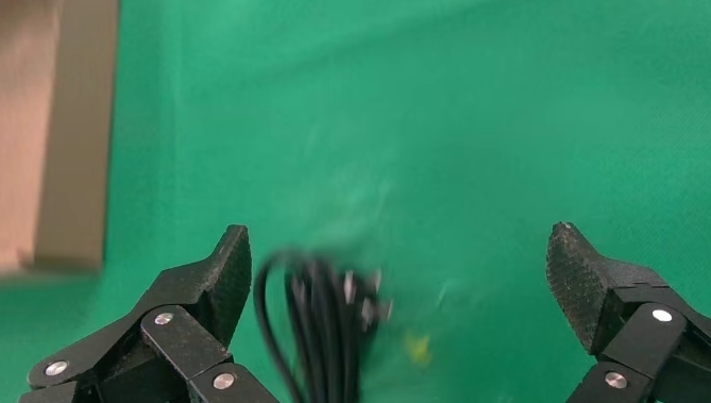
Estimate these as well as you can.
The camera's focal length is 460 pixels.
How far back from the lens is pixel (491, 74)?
9.1 inches from the camera.
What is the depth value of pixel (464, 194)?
About 8.9 inches from the camera.
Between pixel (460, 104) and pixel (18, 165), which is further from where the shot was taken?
That's pixel (18, 165).
